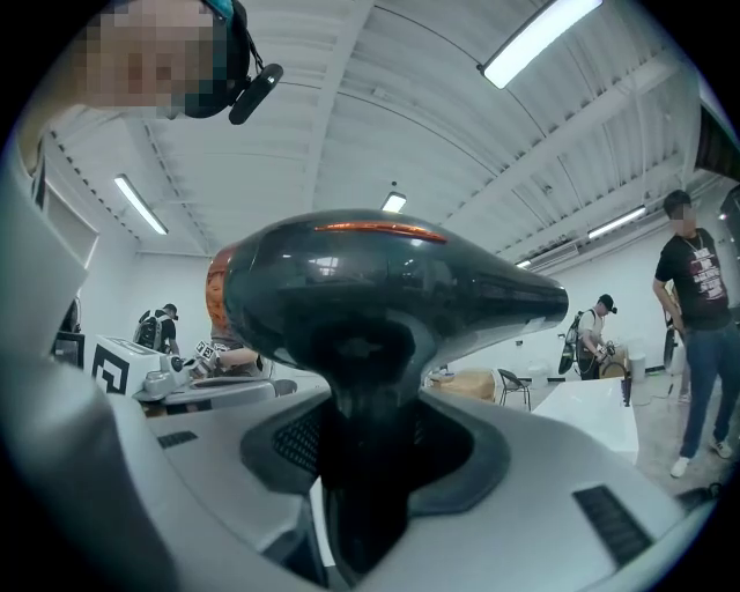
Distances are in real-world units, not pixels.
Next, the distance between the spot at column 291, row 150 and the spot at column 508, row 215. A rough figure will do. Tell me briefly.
Around 294 cm, point to point.
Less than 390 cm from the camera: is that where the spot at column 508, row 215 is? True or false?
True.
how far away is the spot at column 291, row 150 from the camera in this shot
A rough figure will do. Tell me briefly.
131 cm.
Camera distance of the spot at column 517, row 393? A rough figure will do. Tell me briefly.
Somewhere near 246 cm.
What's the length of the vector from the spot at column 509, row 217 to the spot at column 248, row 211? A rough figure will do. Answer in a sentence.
My estimate is 383 cm.
